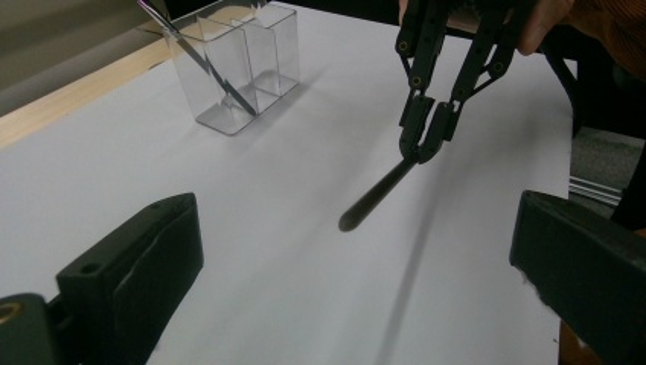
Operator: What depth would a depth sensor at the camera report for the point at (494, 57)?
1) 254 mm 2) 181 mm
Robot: 2) 181 mm
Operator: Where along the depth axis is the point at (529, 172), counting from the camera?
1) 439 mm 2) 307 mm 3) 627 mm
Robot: 2) 307 mm
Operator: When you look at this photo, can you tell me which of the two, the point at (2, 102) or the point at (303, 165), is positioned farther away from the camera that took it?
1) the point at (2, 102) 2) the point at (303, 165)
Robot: 1) the point at (2, 102)
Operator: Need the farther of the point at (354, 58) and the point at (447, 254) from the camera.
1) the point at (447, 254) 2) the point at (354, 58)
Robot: 2) the point at (354, 58)
